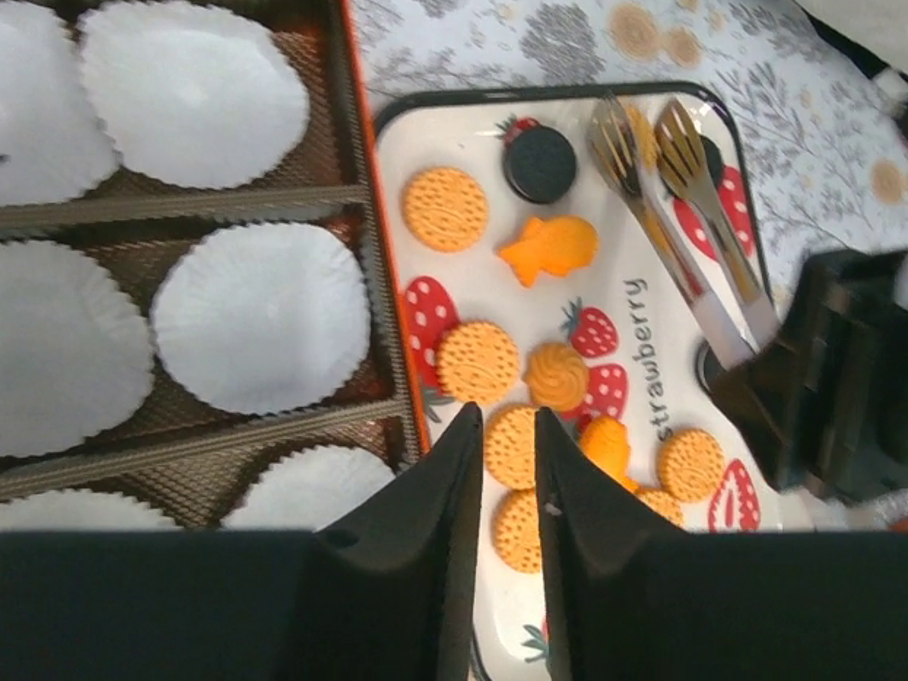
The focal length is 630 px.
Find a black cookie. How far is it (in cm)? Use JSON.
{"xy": [542, 164], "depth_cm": 37.8}
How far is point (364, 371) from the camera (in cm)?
32.3
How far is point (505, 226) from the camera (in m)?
0.38
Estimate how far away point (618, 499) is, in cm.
9.2
